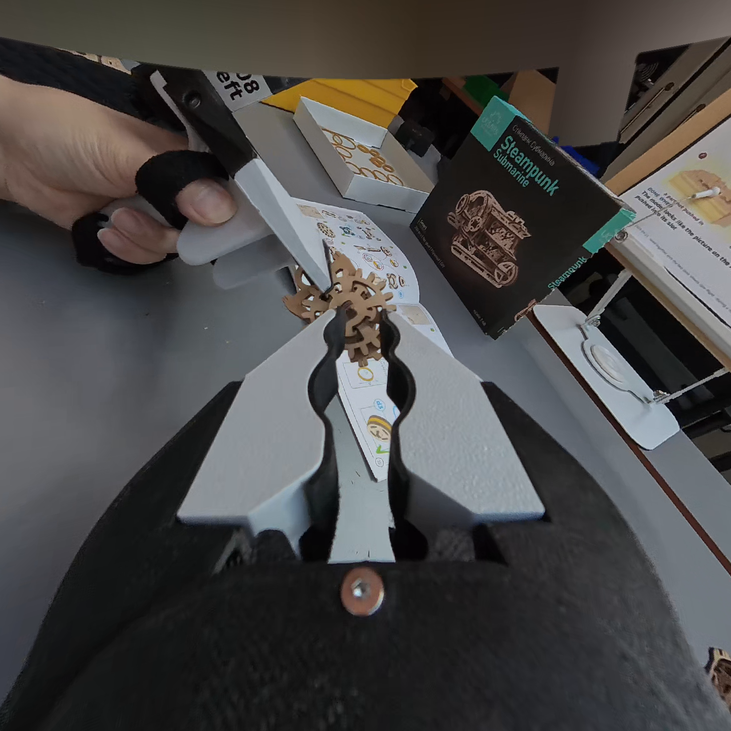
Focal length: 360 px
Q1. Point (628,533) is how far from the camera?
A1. 2.5 in

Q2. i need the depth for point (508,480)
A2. 2.8 in

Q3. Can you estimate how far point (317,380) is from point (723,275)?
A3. 18.1 in

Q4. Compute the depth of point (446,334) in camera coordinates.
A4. 14.6 in

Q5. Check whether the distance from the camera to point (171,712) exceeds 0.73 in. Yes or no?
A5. Yes

